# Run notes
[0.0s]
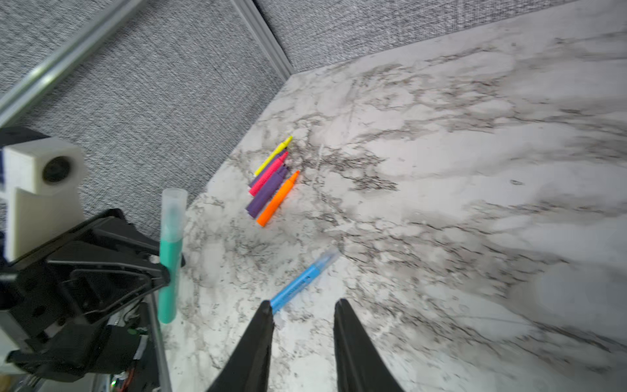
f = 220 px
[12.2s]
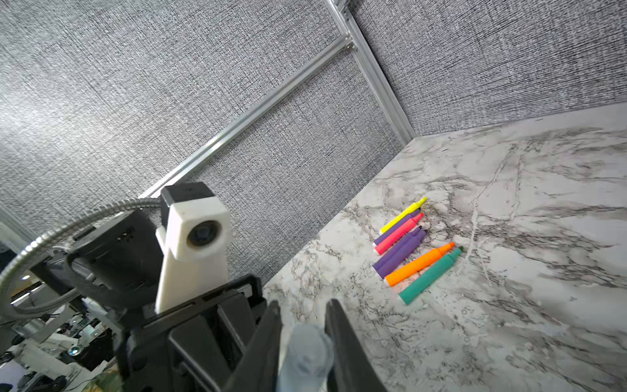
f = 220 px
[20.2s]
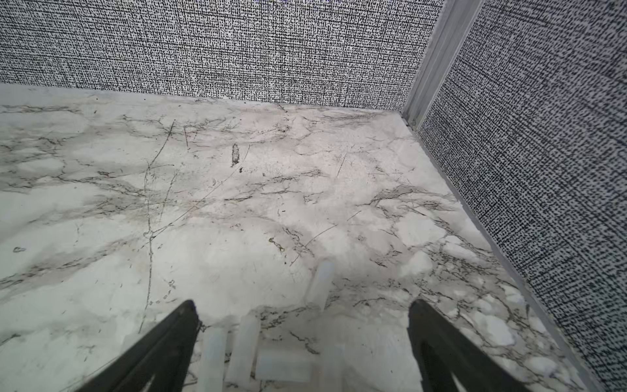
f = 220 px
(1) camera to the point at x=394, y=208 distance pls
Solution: 25.8 centimeters
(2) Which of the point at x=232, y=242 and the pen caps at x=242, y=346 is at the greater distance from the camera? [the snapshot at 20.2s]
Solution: the point at x=232, y=242
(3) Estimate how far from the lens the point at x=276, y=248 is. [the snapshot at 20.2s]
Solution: 20.9 centimeters
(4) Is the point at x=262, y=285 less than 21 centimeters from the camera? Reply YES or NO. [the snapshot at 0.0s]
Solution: NO
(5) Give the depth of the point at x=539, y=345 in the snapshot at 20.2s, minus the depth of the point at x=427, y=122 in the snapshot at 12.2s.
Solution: -55.4 centimeters
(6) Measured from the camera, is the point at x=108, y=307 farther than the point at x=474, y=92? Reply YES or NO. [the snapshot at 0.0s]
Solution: NO
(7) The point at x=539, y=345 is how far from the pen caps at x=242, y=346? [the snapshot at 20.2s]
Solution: 23.6 centimeters
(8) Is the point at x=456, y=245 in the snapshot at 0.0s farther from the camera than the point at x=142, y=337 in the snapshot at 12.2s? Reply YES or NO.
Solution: YES
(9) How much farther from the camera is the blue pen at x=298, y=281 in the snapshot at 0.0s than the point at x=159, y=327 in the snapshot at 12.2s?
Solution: 13.9 centimeters
